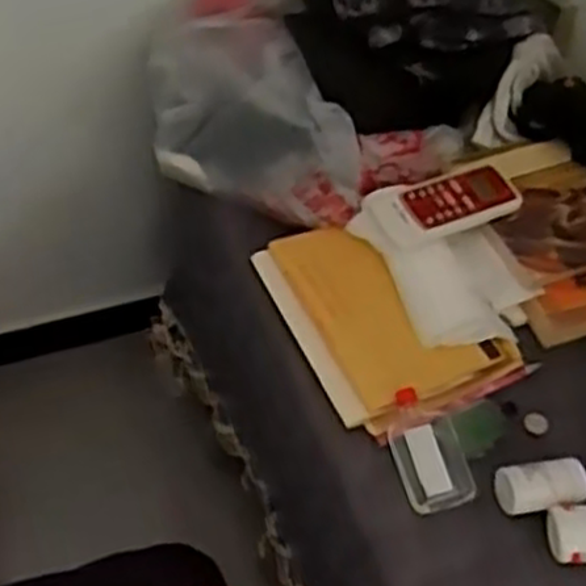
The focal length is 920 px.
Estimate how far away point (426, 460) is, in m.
0.69
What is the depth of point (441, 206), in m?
0.79
